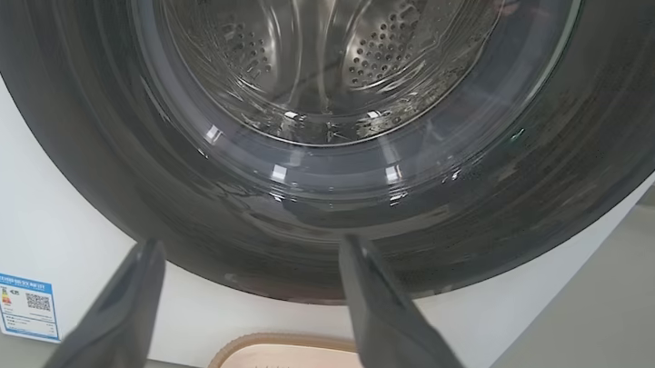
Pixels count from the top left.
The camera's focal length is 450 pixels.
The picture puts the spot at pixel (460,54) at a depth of 39.2 centimetres.
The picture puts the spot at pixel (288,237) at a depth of 41.0 centimetres.
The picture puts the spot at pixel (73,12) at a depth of 29.7 centimetres.
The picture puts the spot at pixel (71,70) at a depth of 31.3 centimetres.
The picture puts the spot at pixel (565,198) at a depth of 38.4 centimetres.
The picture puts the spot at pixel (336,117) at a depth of 42.9 centimetres.
